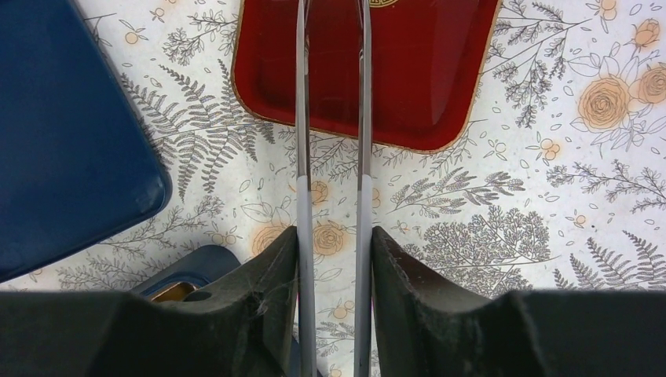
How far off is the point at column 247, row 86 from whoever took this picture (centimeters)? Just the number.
23.9
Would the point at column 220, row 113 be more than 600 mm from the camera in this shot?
No
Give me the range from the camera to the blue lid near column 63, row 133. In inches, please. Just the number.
10.0
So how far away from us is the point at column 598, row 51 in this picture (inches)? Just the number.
9.9
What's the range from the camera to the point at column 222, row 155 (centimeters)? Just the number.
26.0
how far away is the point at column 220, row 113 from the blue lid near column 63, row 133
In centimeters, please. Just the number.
12.0
